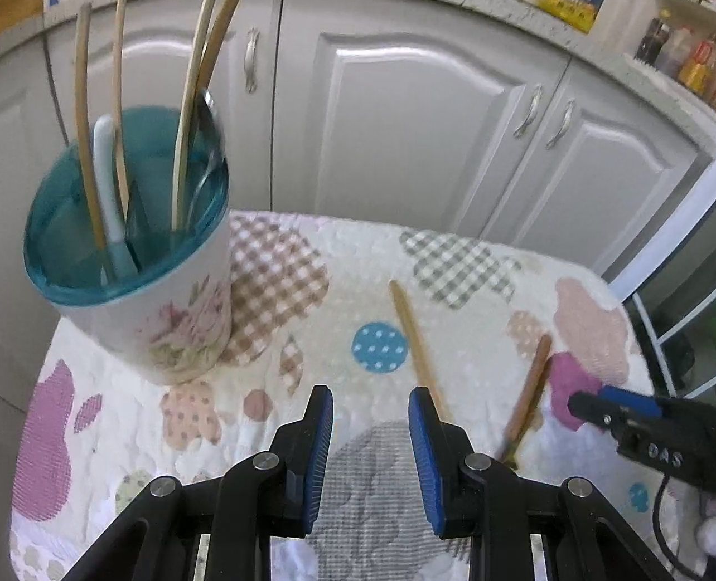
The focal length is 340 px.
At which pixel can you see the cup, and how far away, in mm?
(150, 293), 125 mm

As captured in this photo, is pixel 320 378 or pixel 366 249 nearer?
pixel 320 378

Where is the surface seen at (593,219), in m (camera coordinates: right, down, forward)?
(0.544, -0.176, 0.652)

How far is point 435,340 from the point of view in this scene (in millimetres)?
259

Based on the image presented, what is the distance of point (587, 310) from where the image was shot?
0.311 metres

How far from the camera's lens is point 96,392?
7.36 inches

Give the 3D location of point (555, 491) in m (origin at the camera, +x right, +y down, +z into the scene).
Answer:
(0.050, 0.050, 0.065)

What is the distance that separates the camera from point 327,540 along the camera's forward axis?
161mm

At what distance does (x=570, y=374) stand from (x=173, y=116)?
361 millimetres

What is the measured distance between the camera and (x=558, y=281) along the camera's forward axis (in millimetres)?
327

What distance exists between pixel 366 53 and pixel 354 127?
0.440 feet

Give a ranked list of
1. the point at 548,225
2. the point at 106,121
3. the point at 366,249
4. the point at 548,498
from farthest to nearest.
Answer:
the point at 548,225 → the point at 366,249 → the point at 106,121 → the point at 548,498

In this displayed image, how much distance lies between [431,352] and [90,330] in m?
0.224

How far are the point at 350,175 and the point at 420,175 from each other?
0.419 feet

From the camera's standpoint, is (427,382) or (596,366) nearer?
(427,382)

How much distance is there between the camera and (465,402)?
23.1 centimetres

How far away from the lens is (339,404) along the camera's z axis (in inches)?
8.53

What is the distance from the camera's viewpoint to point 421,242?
32.1 cm
